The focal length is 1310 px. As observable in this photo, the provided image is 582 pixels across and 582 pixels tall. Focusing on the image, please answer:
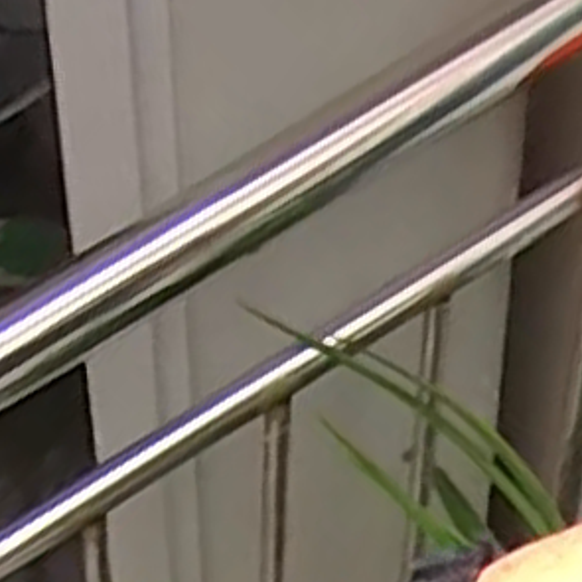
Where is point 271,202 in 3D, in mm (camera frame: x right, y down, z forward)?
(-12, -56, 830)

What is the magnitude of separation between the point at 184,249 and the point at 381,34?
26.0 cm

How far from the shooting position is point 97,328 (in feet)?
2.700

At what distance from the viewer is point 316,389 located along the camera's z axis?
91.9cm

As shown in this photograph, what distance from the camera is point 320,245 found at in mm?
988

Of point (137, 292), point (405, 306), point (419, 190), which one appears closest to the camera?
point (137, 292)

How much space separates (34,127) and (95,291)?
0.231 meters

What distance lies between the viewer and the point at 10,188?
105.0 centimetres

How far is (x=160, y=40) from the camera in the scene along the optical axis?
911 mm

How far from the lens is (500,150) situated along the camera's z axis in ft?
3.346

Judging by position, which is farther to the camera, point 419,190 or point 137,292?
point 419,190

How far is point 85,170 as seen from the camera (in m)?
0.946

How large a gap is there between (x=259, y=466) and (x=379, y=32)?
330mm

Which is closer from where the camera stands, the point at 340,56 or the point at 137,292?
the point at 137,292

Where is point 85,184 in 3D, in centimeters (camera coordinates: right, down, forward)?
(-14.6, -7.6, 95.1)

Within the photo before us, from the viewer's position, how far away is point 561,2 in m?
0.829

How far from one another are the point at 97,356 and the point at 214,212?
173mm

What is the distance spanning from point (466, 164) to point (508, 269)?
0.352ft

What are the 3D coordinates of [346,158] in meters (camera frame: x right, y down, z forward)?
(0.035, -0.084, 0.836)

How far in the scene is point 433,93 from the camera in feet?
2.731

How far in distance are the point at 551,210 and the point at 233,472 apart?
295mm

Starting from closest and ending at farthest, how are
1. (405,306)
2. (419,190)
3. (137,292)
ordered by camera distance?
(137,292) → (405,306) → (419,190)

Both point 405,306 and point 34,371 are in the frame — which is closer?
point 34,371
